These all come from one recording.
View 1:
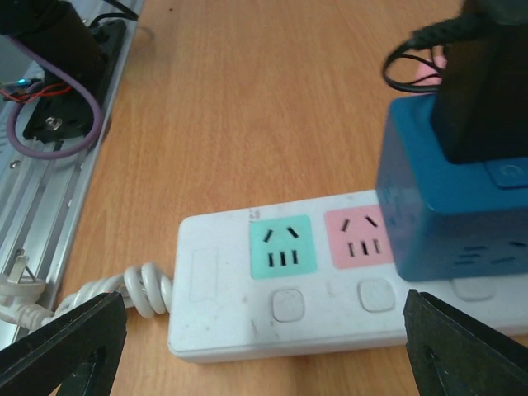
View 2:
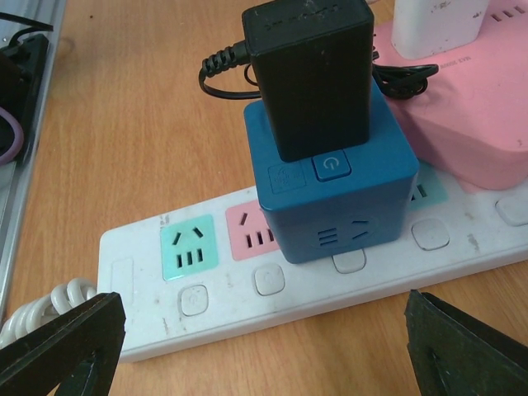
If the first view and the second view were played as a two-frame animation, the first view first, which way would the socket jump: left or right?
Left.
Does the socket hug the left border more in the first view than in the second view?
No.
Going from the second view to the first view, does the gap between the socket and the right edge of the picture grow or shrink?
Shrink.
